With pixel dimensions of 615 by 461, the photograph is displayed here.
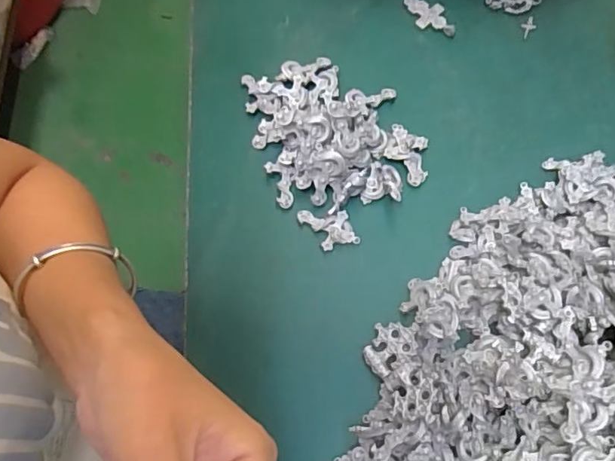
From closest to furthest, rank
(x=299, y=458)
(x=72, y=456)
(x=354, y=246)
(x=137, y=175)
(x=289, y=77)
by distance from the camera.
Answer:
(x=72, y=456) < (x=299, y=458) < (x=354, y=246) < (x=289, y=77) < (x=137, y=175)

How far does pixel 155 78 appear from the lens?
4.565 ft

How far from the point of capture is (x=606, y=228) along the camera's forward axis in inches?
14.43

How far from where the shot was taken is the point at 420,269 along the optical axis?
397mm

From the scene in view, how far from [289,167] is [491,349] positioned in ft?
0.674

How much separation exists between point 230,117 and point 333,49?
115 mm

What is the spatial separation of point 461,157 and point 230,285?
8.59 inches

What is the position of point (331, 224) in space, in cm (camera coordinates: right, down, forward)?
(2.0, -0.4, 40.9)

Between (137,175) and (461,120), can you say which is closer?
(461,120)

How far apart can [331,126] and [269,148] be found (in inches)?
2.39

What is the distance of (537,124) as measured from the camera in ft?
1.470

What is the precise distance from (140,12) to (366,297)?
1.348 metres

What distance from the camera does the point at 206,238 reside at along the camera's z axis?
0.414m

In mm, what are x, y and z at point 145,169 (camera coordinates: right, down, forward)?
(-392, -147, 1280)

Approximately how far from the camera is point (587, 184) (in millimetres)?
395

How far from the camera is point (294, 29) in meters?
0.487

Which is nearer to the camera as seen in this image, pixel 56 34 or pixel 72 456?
pixel 72 456

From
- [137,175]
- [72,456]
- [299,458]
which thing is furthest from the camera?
[137,175]

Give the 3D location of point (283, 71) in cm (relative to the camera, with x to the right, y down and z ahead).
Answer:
(-2.1, -13.9, 45.4)

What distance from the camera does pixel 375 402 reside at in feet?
1.184

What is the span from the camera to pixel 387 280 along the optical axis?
396 millimetres

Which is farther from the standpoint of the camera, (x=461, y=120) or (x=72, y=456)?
(x=461, y=120)

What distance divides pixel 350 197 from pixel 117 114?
3.610 ft
